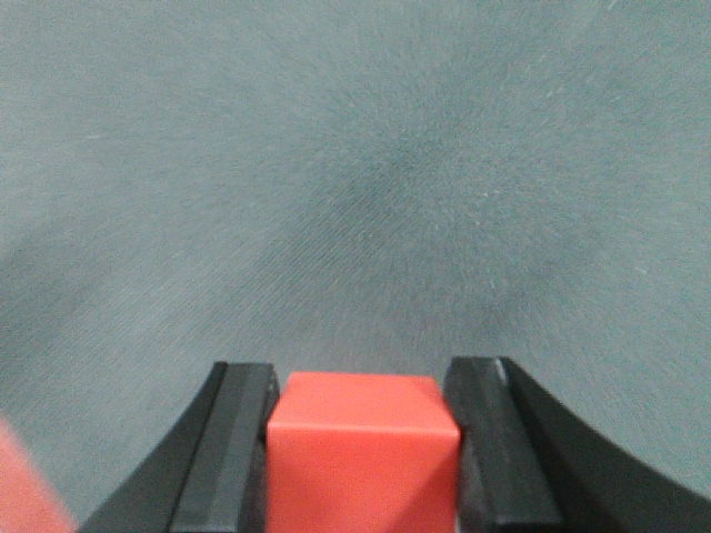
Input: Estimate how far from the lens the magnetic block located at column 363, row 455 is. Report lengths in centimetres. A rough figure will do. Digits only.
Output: 10
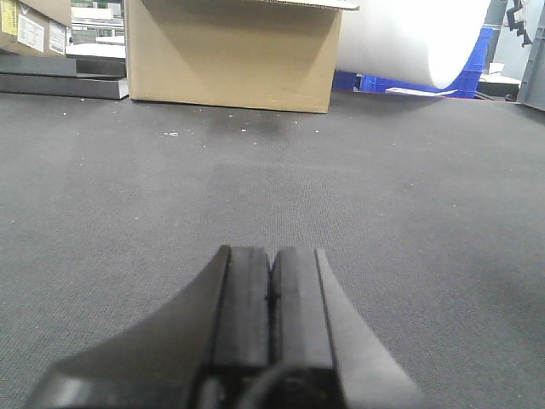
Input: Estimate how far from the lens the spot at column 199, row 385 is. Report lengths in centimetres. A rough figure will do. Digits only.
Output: 6
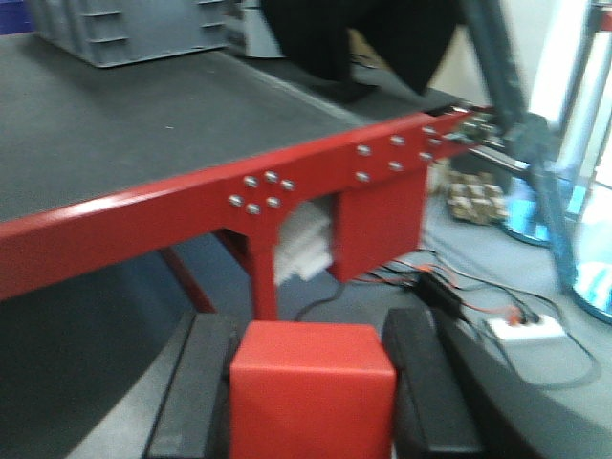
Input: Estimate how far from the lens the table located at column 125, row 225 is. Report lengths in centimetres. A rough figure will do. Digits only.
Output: 67
